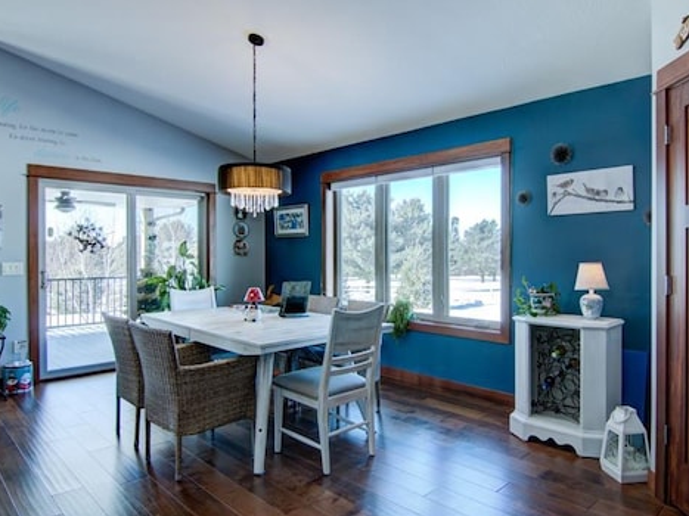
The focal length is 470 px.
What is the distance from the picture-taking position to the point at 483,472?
2.64 metres

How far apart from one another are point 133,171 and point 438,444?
4.39m

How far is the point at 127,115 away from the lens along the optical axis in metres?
5.36

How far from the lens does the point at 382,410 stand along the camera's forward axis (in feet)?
12.4

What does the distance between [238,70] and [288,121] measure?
3.16 feet

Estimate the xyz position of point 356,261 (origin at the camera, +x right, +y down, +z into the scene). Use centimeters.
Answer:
(14, 4, 535)

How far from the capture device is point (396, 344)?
4723mm

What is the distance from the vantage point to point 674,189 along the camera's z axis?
2279 millimetres

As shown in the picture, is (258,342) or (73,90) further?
(73,90)

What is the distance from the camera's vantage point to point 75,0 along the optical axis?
352 cm

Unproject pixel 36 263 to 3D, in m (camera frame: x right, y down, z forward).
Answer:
(-3.03, 0.06, 4.80)

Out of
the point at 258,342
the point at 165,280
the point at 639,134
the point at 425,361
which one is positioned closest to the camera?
the point at 258,342

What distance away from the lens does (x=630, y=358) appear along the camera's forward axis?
3.00 metres

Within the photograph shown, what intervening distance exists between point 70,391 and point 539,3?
4929 mm

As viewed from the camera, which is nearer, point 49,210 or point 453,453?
point 453,453

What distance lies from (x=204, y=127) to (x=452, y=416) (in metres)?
4.23

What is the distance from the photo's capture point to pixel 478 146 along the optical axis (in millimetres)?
4060

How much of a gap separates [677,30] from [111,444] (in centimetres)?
410

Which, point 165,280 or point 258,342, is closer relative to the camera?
point 258,342

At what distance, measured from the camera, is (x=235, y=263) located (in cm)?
629

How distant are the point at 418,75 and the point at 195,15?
167cm

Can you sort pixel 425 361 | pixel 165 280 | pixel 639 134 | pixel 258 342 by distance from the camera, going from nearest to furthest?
pixel 258 342 → pixel 639 134 → pixel 425 361 → pixel 165 280

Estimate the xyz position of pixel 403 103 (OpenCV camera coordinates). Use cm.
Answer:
(53, -136, 412)
